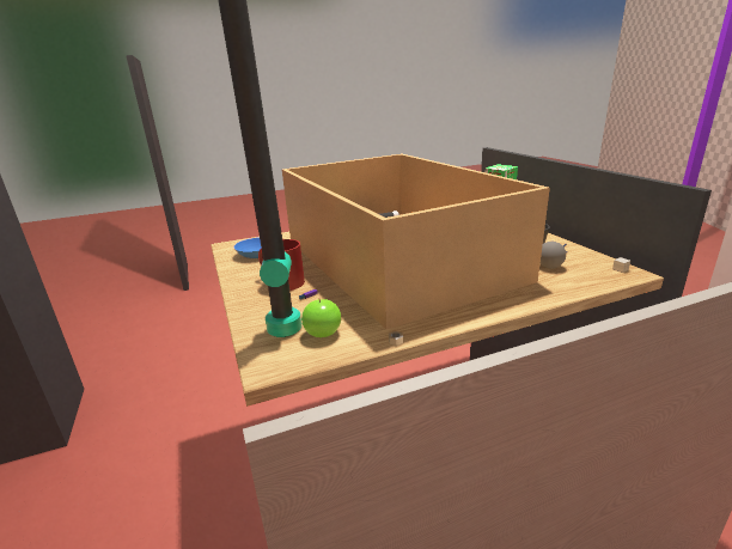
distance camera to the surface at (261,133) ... 0.7 meters
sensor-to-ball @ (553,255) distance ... 1.0 meters
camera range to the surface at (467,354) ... 2.0 meters
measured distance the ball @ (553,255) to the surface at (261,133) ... 0.7 meters
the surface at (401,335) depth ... 0.8 meters
